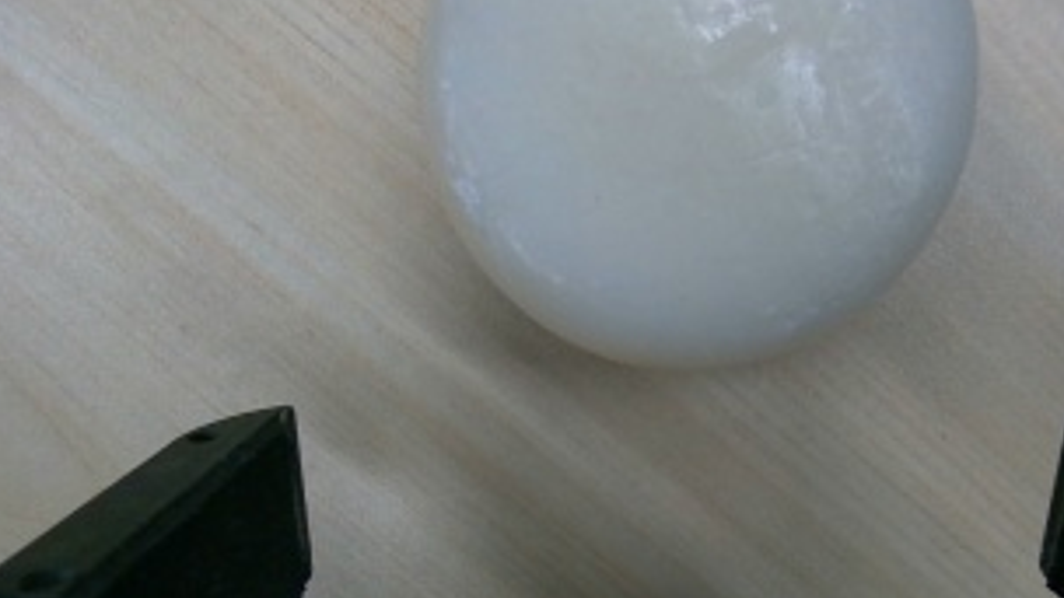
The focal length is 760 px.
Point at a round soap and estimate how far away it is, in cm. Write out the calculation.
Location: (705, 117)
Edge pixels: (439, 166), (960, 166)
Span in pixels = 960 - 439 = 521 px
Actual span ≈ 6.0 cm
Depth = focal length × actual span / span in pixels = 760 × 6.0 / 521 = 8.8 cm
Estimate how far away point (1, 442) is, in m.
0.122
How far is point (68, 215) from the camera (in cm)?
11.7
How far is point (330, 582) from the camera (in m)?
0.129
